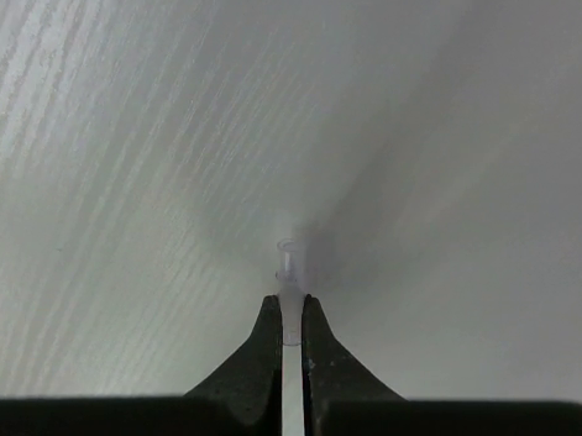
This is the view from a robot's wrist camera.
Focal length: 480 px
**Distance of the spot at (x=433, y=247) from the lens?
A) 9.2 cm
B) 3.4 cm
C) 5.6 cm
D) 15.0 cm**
D)

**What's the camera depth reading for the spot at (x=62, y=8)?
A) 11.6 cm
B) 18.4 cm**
A)

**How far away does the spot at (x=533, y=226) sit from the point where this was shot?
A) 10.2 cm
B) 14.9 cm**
B)

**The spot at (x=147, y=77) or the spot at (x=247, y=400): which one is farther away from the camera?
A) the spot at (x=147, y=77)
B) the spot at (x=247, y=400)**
A)

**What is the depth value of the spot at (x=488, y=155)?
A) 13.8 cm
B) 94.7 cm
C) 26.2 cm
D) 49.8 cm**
A)

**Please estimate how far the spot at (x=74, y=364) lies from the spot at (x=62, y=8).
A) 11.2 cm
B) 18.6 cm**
A)

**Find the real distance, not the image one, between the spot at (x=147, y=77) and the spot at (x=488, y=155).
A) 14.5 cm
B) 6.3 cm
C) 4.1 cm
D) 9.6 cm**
D)

